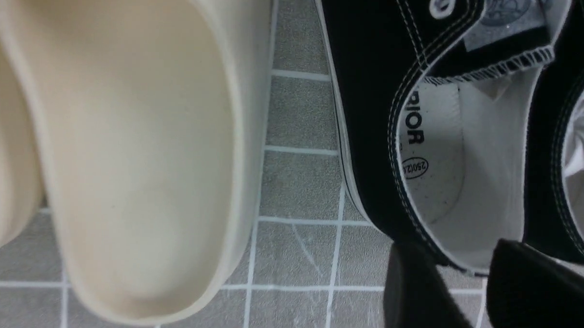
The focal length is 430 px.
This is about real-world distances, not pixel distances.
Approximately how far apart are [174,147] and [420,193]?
0.140 metres

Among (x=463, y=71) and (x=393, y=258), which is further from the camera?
(x=463, y=71)

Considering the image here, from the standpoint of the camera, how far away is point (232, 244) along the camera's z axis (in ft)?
0.660

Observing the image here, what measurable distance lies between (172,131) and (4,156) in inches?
2.75

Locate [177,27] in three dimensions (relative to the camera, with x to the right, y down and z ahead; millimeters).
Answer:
(-53, -63, 203)

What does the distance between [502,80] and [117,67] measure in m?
0.170

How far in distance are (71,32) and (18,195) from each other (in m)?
0.075

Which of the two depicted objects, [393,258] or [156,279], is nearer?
[393,258]

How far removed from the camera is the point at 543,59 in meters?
0.160

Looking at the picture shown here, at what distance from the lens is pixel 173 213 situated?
0.212 metres

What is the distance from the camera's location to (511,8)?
0.155 m

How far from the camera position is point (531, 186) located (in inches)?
7.69

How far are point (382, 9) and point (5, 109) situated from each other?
16.2 centimetres

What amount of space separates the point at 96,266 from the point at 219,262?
0.057 m

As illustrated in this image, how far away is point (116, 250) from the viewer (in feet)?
0.689

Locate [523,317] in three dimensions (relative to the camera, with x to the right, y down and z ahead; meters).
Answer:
(0.052, 0.035, 0.098)

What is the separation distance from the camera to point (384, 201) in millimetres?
194

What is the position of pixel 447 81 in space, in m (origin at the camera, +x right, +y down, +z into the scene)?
(0.065, -0.034, 0.183)

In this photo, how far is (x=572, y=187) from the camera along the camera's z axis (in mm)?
246

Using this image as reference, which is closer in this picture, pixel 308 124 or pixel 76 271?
pixel 76 271

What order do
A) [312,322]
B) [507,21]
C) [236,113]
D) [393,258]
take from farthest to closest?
[312,322], [236,113], [507,21], [393,258]

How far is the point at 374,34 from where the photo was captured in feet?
0.594

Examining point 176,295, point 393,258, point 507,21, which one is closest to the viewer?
point 393,258
